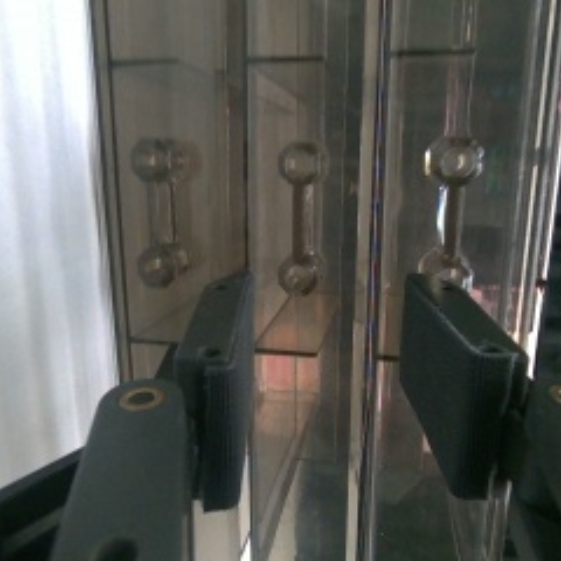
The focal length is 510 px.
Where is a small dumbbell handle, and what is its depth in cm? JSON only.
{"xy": [300, 216], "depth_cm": 12.0}
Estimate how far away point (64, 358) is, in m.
0.12
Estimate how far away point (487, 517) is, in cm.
11.4
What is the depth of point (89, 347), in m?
0.13
